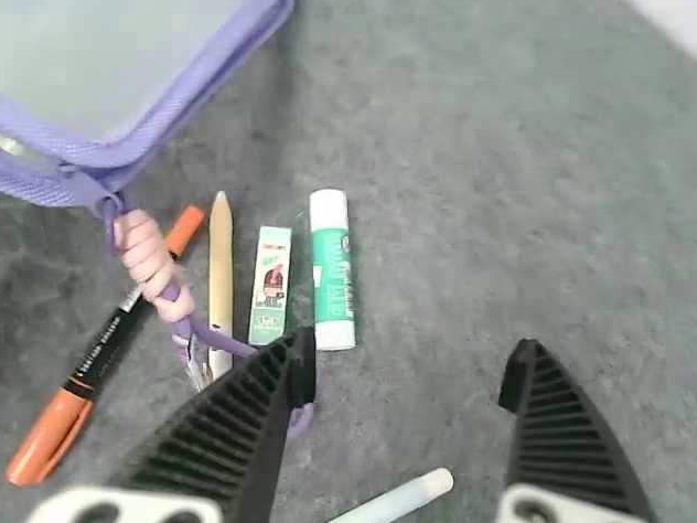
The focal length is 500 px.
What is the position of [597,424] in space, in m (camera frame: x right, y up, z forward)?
(0.045, -0.030, 0.090)

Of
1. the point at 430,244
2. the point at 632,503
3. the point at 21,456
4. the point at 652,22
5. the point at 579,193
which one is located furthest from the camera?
the point at 652,22

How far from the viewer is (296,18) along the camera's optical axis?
30.1cm

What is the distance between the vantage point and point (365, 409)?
0.252m

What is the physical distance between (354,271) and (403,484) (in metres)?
0.110

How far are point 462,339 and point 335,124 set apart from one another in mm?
142

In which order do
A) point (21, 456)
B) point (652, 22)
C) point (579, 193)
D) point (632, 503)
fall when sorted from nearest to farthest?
point (632, 503)
point (21, 456)
point (579, 193)
point (652, 22)

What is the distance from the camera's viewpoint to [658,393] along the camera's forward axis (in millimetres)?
291

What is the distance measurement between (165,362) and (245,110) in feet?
0.462

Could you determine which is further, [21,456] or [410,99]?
[410,99]

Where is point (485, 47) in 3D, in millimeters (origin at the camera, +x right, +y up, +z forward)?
(91, 141, 328)

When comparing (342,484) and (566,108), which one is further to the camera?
(566,108)

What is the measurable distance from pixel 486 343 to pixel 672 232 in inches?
6.23

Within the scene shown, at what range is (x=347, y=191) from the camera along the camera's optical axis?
11.04 inches

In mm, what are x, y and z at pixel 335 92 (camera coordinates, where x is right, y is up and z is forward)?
(-7, 100, 295)

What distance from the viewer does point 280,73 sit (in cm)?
29.0

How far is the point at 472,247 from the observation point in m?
0.289

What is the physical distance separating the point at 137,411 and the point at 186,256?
0.076 metres

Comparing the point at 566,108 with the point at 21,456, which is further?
the point at 566,108

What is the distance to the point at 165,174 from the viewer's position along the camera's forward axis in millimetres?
260

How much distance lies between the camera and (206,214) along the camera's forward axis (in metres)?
0.259

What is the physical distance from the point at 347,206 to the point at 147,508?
0.218 metres

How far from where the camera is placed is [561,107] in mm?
330
